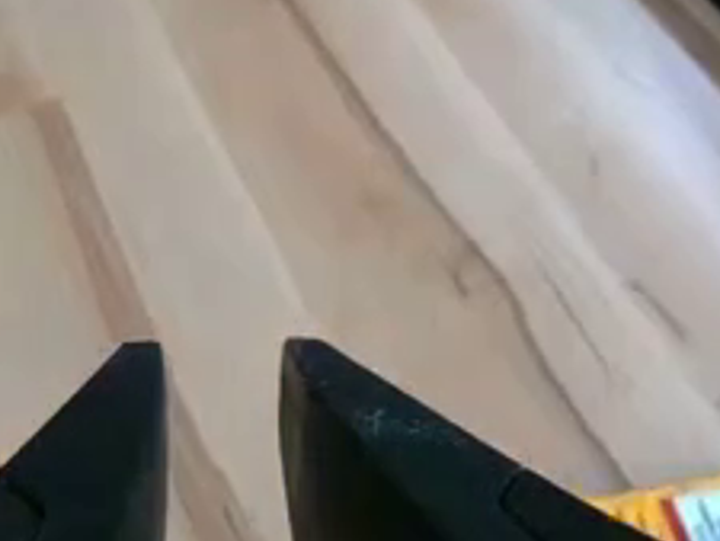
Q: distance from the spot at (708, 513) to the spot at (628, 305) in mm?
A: Around 67 mm.
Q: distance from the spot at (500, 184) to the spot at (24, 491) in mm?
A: Around 284 mm.
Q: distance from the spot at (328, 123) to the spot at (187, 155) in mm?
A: Around 48 mm.
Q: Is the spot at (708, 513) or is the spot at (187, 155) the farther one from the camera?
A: The spot at (187, 155).
